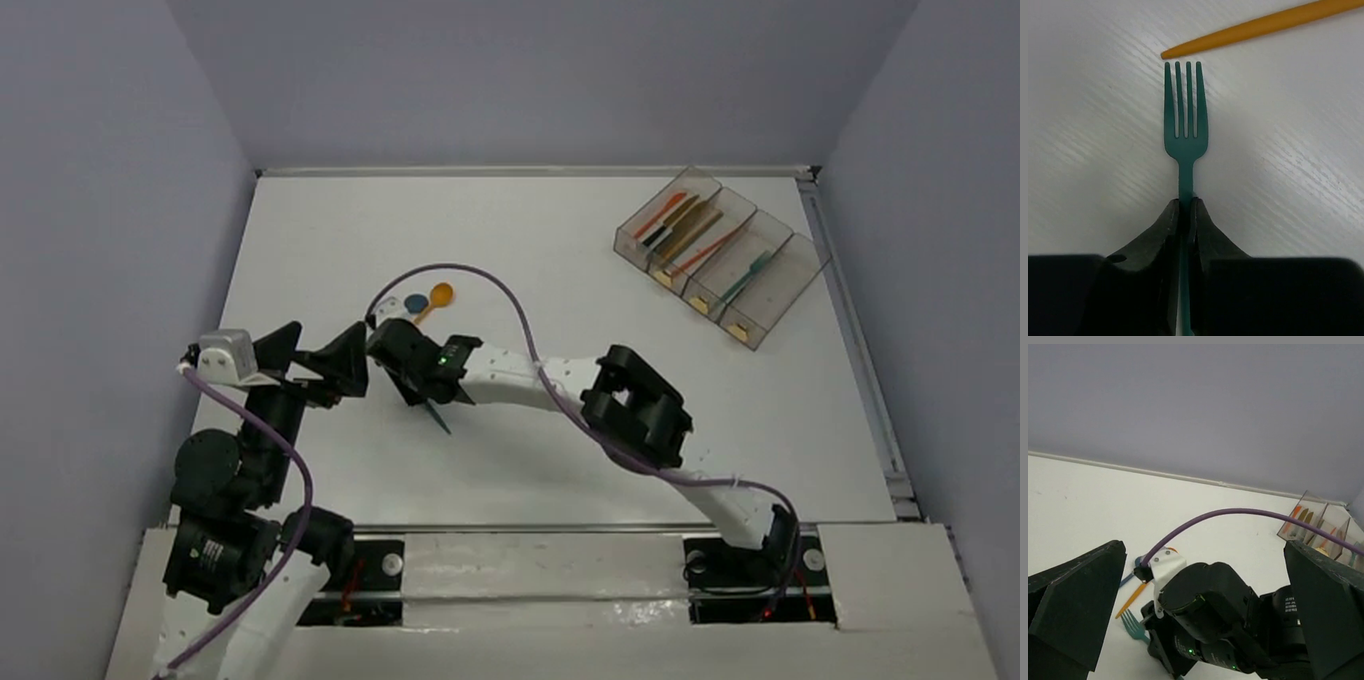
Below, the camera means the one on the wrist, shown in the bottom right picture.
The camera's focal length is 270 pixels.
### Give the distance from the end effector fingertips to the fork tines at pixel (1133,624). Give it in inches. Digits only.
13.7

